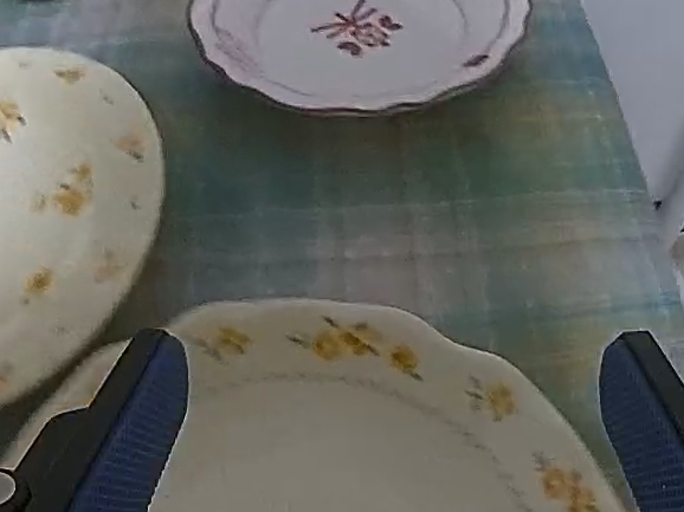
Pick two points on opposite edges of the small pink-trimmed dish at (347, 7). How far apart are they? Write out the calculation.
Real span: about 17.7 cm
Opposite edges: (189, 10), (529, 10)
Span in the image = 529 - 189 = 340 px
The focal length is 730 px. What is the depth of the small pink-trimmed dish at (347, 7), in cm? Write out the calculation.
Distance = focal length * real span / span in the image = 730 * 17.7 / 340 = 38.0 cm
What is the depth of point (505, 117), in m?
0.361
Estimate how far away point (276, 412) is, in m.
0.250
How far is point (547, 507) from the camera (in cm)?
21.7
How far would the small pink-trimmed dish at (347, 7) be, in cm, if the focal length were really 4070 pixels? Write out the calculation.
Distance = focal length * real span / span in the image = 4070 * 17.7 / 340 = 211.9 cm
